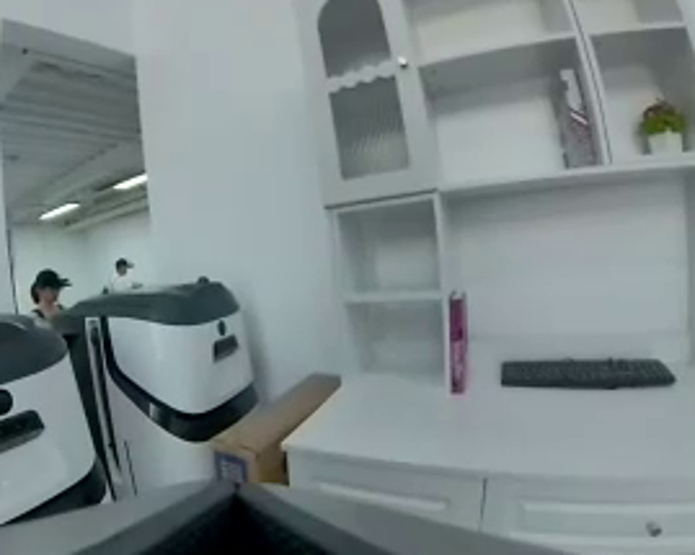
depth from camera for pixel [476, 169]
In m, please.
1.23
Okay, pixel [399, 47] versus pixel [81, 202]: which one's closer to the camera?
pixel [399, 47]
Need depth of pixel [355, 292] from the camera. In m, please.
1.14
